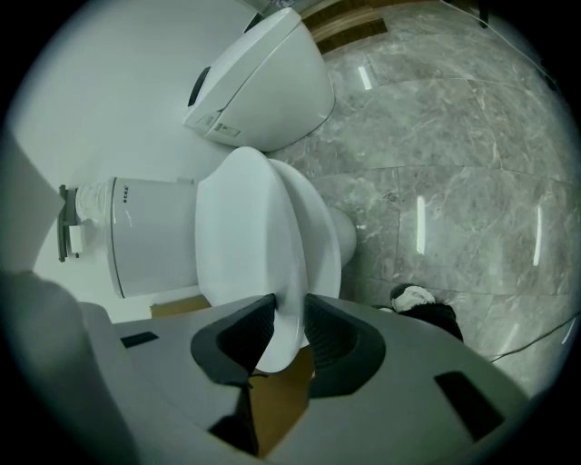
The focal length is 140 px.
<question>What's the depth to the point at column 316, row 184?</question>
<answer>~59.9 centimeters.</answer>
<question>Nearer to camera: the point at column 324, row 331, or the point at column 390, row 177?</question>
<answer>The point at column 324, row 331.</answer>
<question>Can you tell how far the point at column 313, row 140 is from the camera?</question>
<answer>~59.7 centimeters.</answer>
<question>what depth is the point at column 411, row 298 at</question>
<answer>~31.5 centimeters.</answer>
<question>The point at column 310, row 193 or the point at column 216, row 115, farther from camera?</question>
<answer>The point at column 216, row 115.</answer>
<question>Next, the distance between the point at column 324, row 331 and the point at column 316, row 184.</question>
<answer>~59.6 centimeters.</answer>
<question>Measure the point at column 411, row 298 to the point at column 390, row 177, straight line.</question>
<answer>~40.2 centimeters.</answer>
